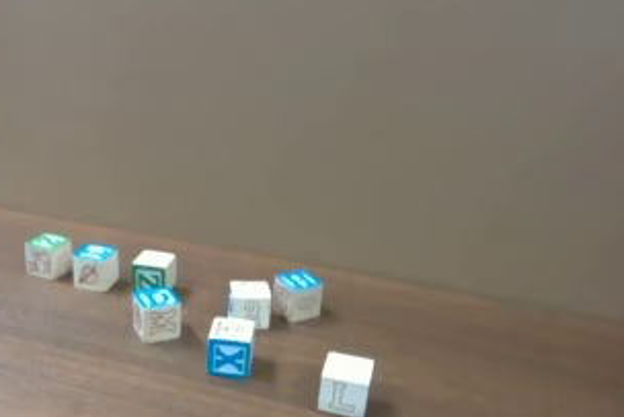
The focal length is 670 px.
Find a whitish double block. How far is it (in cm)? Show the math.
Position in the image: (159, 305)
Edges: (158, 288), (158, 342)
Apparent span = 342 - 288 = 54 px
Real span: about 4.0 cm
Depth = focal length * real span / apparent span = 670 * 4.0 / 54 = 49.6 cm
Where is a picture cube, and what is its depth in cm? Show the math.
Position in the image: (345, 376)
Edges: (340, 414), (350, 355)
Apparent span = sqrt((350 - 340)^2 + (414 - 355)^2) = 60 px
Real span: about 3.8 cm
Depth = focal length * real span / apparent span = 670 * 3.8 / 60 = 42.4 cm
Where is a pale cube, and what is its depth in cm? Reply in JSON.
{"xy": [249, 292], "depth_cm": 52.4}
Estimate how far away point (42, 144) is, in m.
0.701
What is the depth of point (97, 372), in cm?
46.0
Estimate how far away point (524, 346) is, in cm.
52.3
